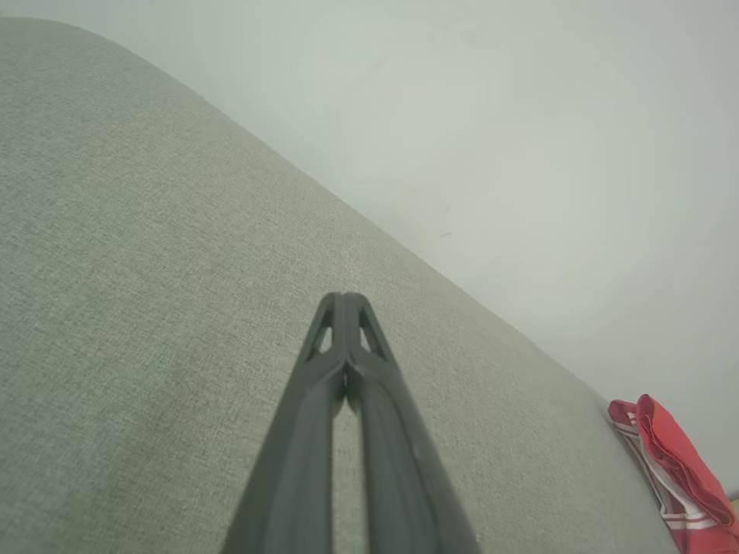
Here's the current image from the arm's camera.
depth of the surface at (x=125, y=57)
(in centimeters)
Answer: 37.7 centimeters
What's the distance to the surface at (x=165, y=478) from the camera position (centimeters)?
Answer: 14.5 centimeters
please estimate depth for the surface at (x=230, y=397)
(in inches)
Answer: 7.2 inches
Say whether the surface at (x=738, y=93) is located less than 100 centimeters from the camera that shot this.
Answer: yes
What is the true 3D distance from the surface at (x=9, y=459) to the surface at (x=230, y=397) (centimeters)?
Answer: 9.1 centimeters
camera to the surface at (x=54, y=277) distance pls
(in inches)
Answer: 6.4 inches
